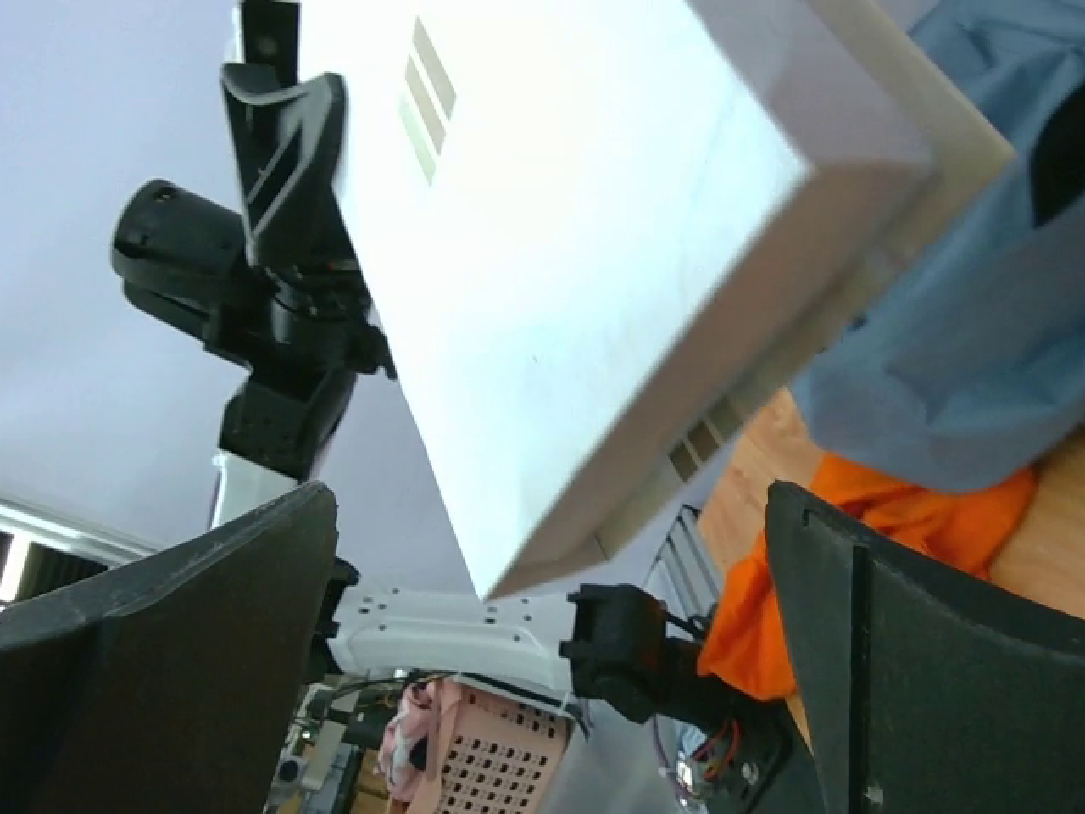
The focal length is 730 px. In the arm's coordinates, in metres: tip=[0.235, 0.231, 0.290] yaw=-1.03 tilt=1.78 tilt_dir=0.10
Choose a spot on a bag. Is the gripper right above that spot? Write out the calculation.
Bag: pixel (1072, 295)
Where the gripper would land: (549, 498)
Gap right in the picture ≈ 0.099 m
Gap up in the picture ≈ 0.196 m
Picture right, in the arm's axes = (cos(yaw), sin(yaw)) = (cos(-1.03), sin(-1.03)) = (0.515, -0.857)
Picture up, in the arm's axes = (-sin(yaw), cos(yaw)) = (0.857, 0.515)
Move = gap right * picture right + gap up * picture up = 0.099 * (0.515, -0.857) + 0.196 * (0.857, 0.515) = (0.219, 0.016) m
Goal = tip + move = (0.235, 0.231) + (0.219, 0.016) = (0.454, 0.247) m
Length of the move = sqrt(0.219^2 + 0.016^2) = 0.220 m
Lined up (within 0.02 m)? 0.220 >= 0.02, so no
